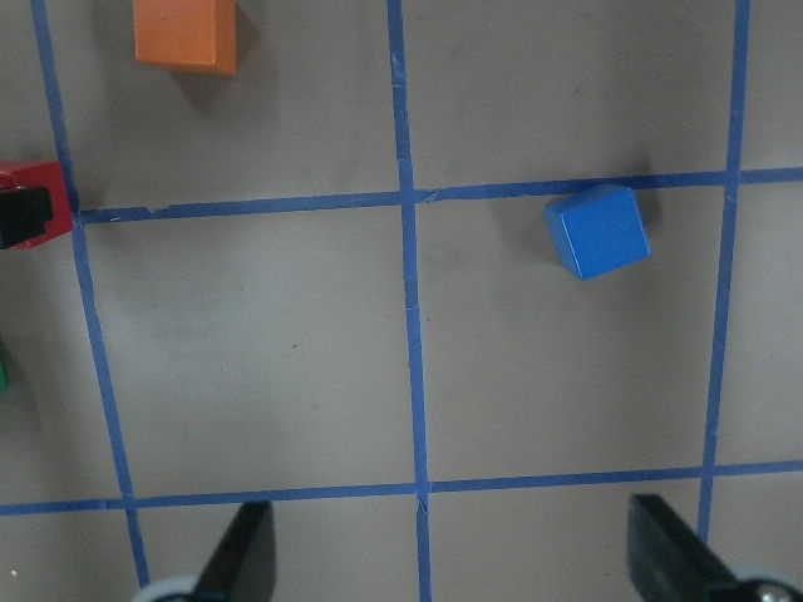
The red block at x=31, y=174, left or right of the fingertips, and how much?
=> Estimate: 25.4 centimeters to the left.
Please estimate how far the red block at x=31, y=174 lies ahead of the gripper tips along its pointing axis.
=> That'd be 22.5 centimeters.
